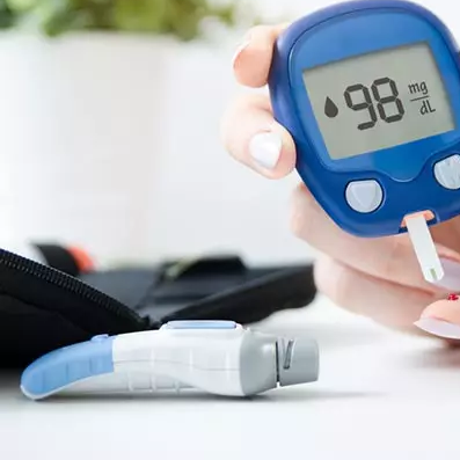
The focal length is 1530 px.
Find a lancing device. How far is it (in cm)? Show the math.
Position in the image: (175, 363)
Edge pixels: (22, 374), (316, 353)
Span in the image = sqrt((316 - 22)**2 + (374 - 353)**2) = 295 px
Real span ~ 9.7 cm
Depth = focal length * real span / span in the image = 1530 * 9.7 / 295 = 50.3 cm
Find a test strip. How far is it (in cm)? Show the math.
Position in the image: (424, 247)
Edge pixels: (413, 214), (436, 282)
Span in the image = sqrt((436 - 413)**2 + (282 - 214)**2) = 72 px
Real span ~ 2.5 cm
Depth = focal length * real span / span in the image = 1530 * 2.5 / 72 = 53.1 cm
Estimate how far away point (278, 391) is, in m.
0.524
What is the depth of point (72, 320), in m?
0.516
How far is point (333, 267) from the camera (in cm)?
60.1
